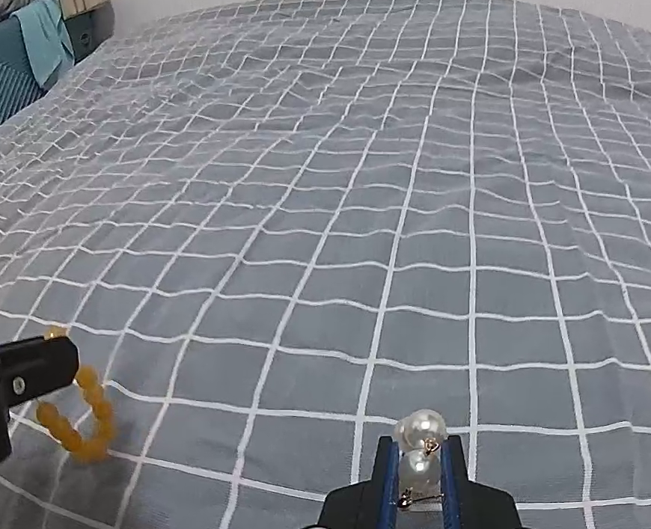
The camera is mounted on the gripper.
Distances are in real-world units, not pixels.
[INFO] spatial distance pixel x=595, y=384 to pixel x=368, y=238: 170 mm
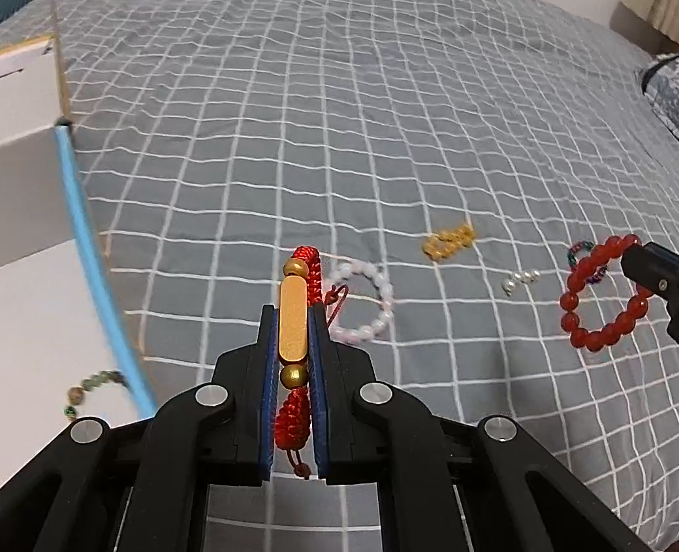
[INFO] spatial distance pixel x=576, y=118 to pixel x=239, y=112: 631 mm
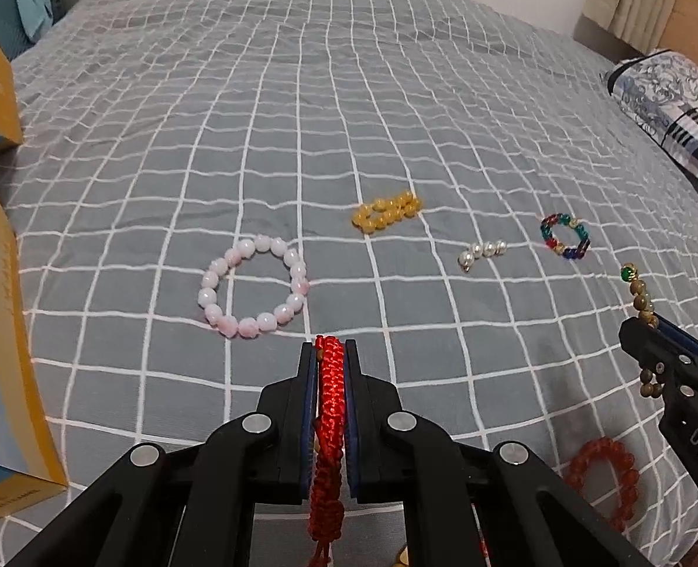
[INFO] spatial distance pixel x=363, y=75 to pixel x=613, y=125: 628 mm
